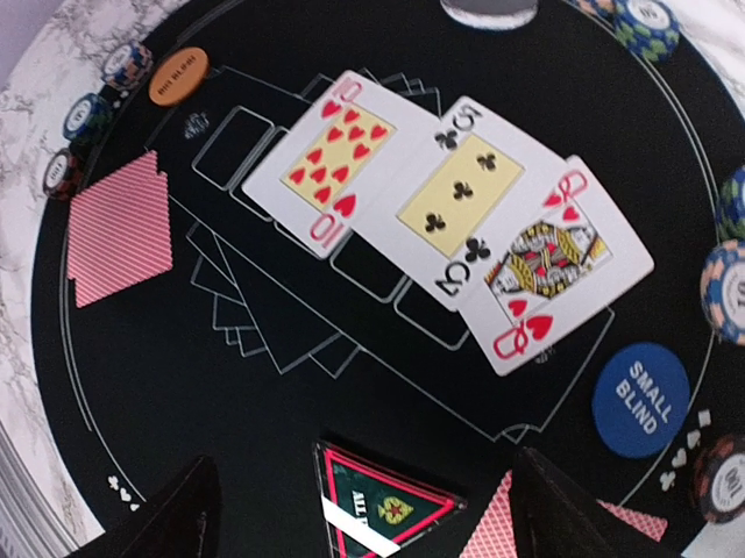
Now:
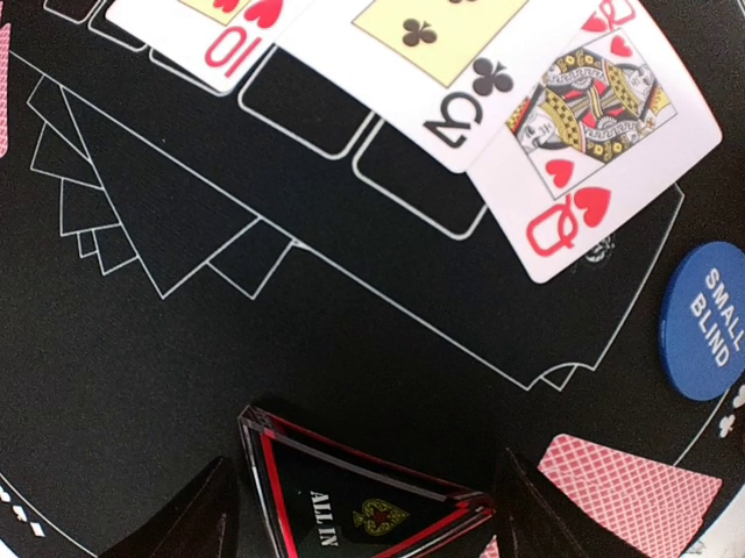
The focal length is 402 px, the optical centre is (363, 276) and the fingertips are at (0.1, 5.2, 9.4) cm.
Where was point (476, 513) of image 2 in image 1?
[458, 509]
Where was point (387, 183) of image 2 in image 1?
[413, 316]
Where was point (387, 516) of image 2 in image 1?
[399, 510]
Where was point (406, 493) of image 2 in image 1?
[412, 494]
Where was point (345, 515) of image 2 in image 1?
[373, 508]
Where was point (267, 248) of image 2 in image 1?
[344, 349]
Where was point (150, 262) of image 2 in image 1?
[274, 352]
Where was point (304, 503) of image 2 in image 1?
[348, 500]
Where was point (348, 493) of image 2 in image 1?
[375, 493]
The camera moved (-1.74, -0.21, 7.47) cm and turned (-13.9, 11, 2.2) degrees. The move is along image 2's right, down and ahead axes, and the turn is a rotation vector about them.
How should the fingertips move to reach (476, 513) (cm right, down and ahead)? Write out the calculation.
Match in image 1: (458, 509)
Lens distortion: too large to triangulate
Depth by eye: about 8.8 cm
Right of the camera: about 2.9 cm
Down from the camera: about 6.1 cm
Offset = (right, down, depth) - fingertips = (2.9, 6.1, 8.8) - (0.1, 5.2, 9.4) = (2.8, 0.9, -0.6) cm
Would closing now pinch that exact spot? maybe
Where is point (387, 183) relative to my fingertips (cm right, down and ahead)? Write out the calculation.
Match in image 1: (413, 316)
Lens distortion: small
Corrected for the turn = (413, 316) rotated by (13.9, -11, -2.2) degrees = (335, 217)
Shift in x = 335 - 387 = -52 px
Pixels from centre = 335 - 363 = -28 px
Depth = (focal length * move right - pixels from centre * move ahead) / shift = (402 * (-1.74) - (-28) * 7.47) / (-52) = (-699.48 - (-209.16)) / (-52) = -490.32 / (-52) = 9.4 cm
Right of the camera = (x - centre x) * depth / focal length = (387 - 363) * 9.4 / 402 = 0.6 cm
Down from the camera = (y - centre y) * depth / focal length = (183 - 276) * 9.4 / 402 = -2.2 cm
Offset = (right, down, depth) - fingertips = (0.6, -2.2, 9.4) - (0.1, 5.2, 9.4) = (0.5, -7.4, 0.0) cm
Would closing now pinch that exact spot? no
